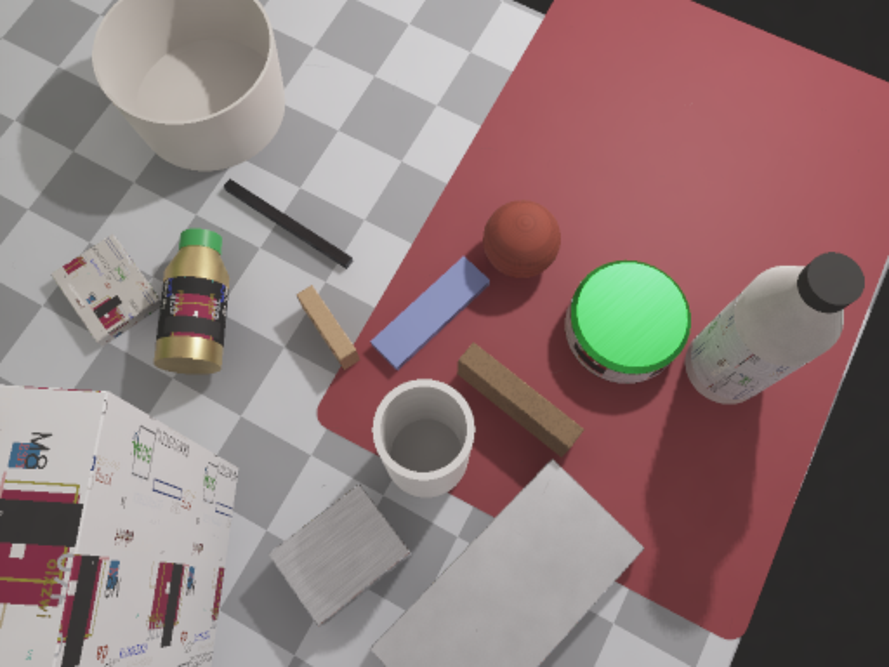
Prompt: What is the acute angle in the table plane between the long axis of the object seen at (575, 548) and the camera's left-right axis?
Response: About 45 deg

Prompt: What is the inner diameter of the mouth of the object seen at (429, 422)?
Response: About 5.1 centimetres

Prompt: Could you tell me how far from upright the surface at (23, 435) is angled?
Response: About 90 deg

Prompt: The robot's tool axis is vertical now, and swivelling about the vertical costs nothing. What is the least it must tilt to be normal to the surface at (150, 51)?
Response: About 85 deg

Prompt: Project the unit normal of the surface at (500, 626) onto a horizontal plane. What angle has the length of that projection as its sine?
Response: About 0 deg

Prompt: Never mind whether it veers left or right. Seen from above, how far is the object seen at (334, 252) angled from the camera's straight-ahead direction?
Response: About 57 deg

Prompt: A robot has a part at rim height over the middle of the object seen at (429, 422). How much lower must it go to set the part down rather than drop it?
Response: About 9.5 centimetres

